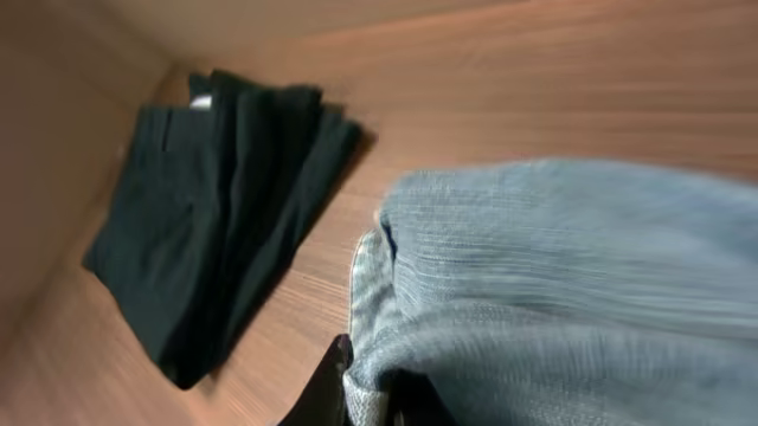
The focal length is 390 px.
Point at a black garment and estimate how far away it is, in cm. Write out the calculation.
Location: (232, 169)
Edges: (134, 331), (270, 89)
Span in the image = √((270 − 134)² + (331 − 89)²) = 278 px
Actual span ≈ 22.9 cm
Depth = focal length × actual span ÷ span in the image = 390 × 22.9 ÷ 278 = 32.1 cm
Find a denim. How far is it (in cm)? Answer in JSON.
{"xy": [553, 273], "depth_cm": 17.8}
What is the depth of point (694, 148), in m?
0.18
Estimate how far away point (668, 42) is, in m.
0.21
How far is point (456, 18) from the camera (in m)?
0.31
